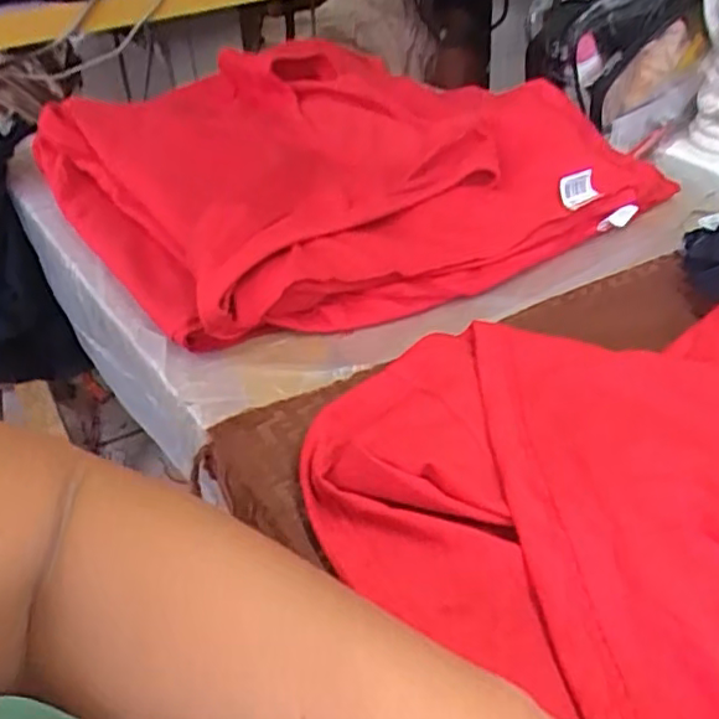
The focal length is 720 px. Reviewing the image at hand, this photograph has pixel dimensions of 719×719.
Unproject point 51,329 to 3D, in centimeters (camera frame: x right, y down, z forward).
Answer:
(-32.4, -3.2, 76.1)

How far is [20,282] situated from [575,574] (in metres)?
0.628

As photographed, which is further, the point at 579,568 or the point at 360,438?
the point at 360,438

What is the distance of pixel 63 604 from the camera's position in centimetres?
24.5

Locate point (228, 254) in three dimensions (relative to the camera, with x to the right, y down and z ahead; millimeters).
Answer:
(-93, -75, 517)

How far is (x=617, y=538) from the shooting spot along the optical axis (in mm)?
332

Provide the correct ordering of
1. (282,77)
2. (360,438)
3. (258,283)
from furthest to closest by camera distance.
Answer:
(282,77), (258,283), (360,438)

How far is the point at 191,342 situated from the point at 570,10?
0.439 meters

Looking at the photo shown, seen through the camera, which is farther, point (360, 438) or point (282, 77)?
point (282, 77)

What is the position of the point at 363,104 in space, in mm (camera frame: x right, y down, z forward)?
(4, -238, 675)

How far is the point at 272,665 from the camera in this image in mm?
228

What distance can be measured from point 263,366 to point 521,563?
214 millimetres

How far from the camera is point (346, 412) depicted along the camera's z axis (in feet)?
1.355

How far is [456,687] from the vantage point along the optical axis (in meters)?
0.231

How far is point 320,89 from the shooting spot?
27.44 inches

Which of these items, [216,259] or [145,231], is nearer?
[216,259]

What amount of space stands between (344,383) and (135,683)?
236 mm

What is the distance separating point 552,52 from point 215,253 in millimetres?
360

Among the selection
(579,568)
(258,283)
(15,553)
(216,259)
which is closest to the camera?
(15,553)

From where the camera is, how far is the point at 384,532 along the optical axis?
0.358m

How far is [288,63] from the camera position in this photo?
70.8cm

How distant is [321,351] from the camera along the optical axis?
0.497 metres

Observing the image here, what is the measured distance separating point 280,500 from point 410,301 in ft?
0.617
